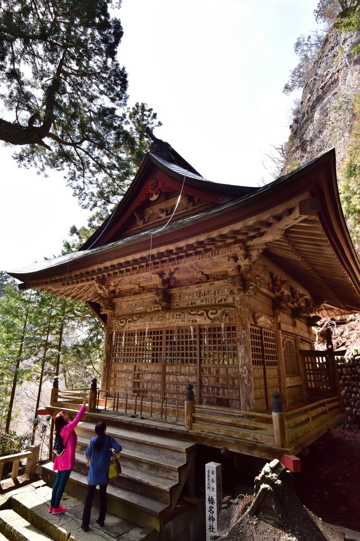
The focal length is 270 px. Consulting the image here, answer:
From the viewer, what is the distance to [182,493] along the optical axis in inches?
206

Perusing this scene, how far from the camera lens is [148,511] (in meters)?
4.35

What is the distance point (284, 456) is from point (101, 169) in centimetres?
1242

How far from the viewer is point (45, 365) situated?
15.4 meters

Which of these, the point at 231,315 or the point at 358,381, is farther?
the point at 358,381

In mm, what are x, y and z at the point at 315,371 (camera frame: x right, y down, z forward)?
(4888, 3650, 9891)

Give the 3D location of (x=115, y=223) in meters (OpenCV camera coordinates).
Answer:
(-2.53, -1.83, 10.71)

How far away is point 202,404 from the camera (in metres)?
6.71

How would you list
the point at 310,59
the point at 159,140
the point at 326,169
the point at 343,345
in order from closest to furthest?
the point at 326,169 → the point at 159,140 → the point at 343,345 → the point at 310,59

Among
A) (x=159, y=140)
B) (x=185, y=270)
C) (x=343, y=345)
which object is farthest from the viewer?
(x=343, y=345)

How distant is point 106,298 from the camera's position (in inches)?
378

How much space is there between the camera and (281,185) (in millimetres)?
4234

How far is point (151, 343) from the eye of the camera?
8289 millimetres

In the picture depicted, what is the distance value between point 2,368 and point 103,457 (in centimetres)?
1319

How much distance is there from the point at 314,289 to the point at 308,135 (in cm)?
2386

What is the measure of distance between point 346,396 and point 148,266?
11454 mm

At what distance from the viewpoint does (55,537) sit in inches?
180

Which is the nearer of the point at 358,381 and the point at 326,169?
the point at 326,169

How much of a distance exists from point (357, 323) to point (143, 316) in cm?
1518

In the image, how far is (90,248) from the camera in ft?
36.4

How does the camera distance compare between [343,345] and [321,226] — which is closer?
[321,226]

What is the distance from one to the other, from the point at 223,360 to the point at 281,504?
3.74 metres

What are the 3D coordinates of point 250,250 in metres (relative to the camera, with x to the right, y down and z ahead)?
(1.54, -0.43, 5.93)
